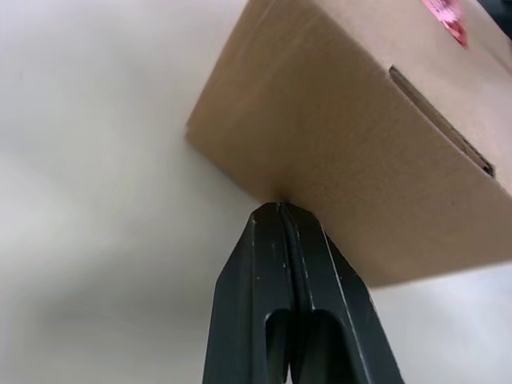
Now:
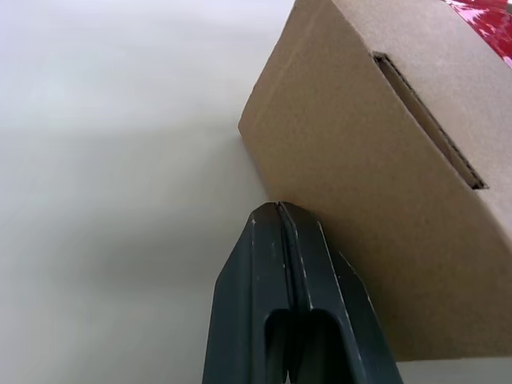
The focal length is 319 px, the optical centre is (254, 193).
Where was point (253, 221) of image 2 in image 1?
on the gripper
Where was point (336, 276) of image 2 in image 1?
on the gripper
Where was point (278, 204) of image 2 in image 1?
on the gripper
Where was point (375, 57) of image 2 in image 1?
moved
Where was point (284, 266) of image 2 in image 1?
on the gripper
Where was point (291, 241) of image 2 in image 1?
on the gripper
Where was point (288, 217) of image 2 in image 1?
on the gripper
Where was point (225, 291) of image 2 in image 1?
on the gripper
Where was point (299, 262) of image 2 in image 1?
on the gripper
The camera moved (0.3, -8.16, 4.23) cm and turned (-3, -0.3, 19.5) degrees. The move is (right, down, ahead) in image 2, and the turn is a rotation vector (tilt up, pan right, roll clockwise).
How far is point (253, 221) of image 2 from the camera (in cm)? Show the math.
Same point in image 1: it moves with the camera, so can't triangulate
Estimated depth ~ 7.5 cm
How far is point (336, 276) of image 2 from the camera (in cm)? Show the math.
Same point in image 1: it moves with the camera, so can't triangulate
Estimated depth ~ 6.5 cm
